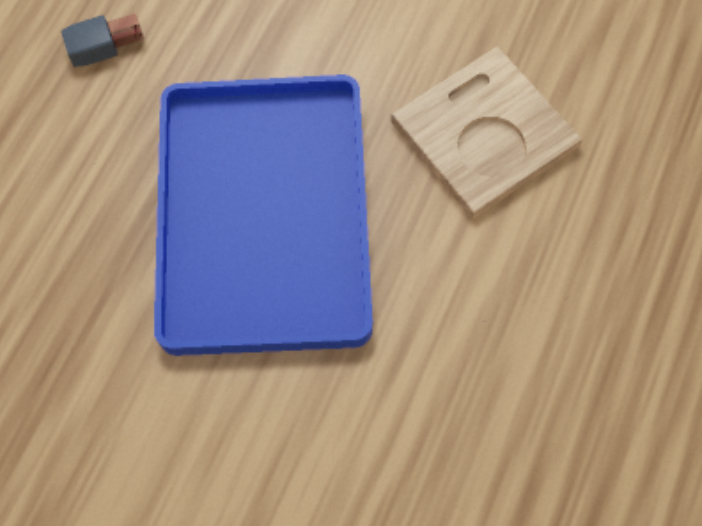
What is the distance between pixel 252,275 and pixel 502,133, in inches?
5.3 inches

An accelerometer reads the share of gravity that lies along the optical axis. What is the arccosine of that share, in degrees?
21°

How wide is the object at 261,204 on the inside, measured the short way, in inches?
3.5 inches

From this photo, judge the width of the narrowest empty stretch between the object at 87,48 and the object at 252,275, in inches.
1.4 inches

